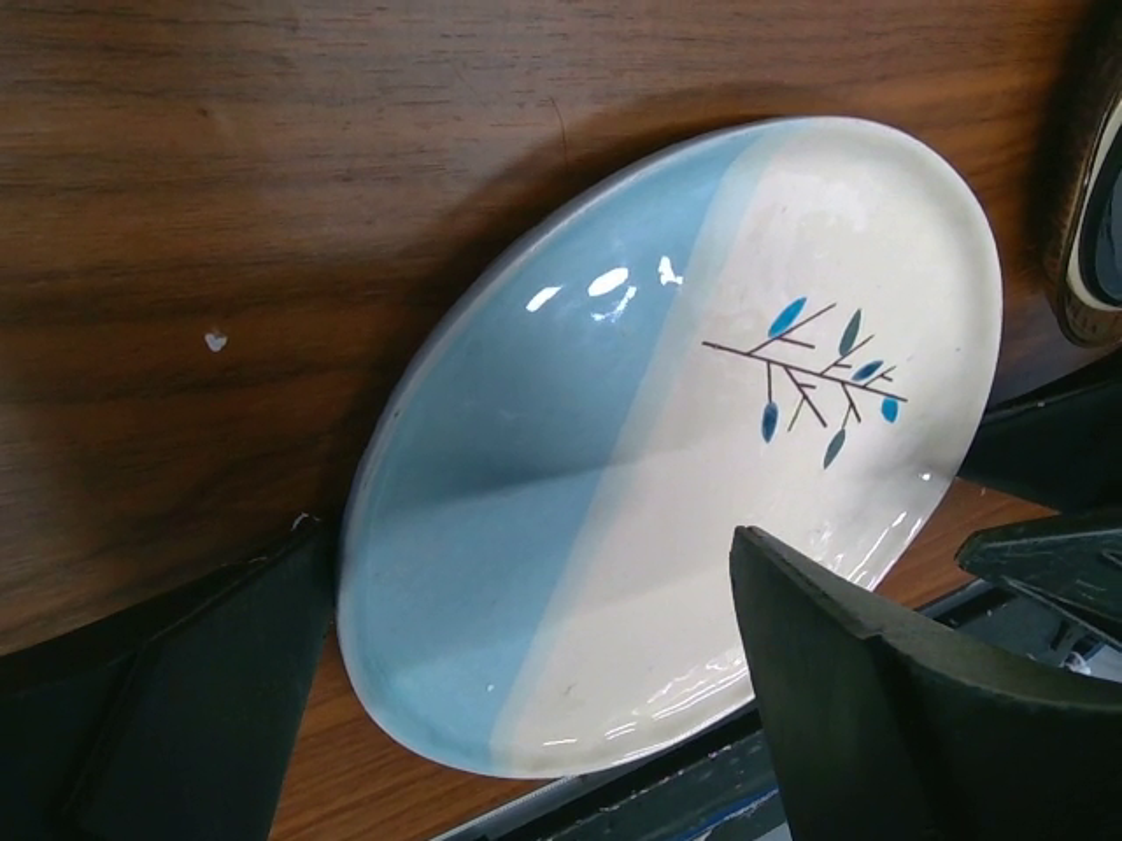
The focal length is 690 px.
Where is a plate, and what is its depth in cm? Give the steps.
Location: (745, 337)
Edges: (369, 712), (956, 176)
Apparent size = √((956 − 369)² + (712 − 176)²) = 795 px
Actual size ≈ 19.2 cm
Depth = focal length × actual size / apparent size = 690 × 19.2 / 795 = 16.7 cm
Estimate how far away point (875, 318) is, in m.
0.186
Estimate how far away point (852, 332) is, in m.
0.185
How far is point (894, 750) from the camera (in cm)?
7.6
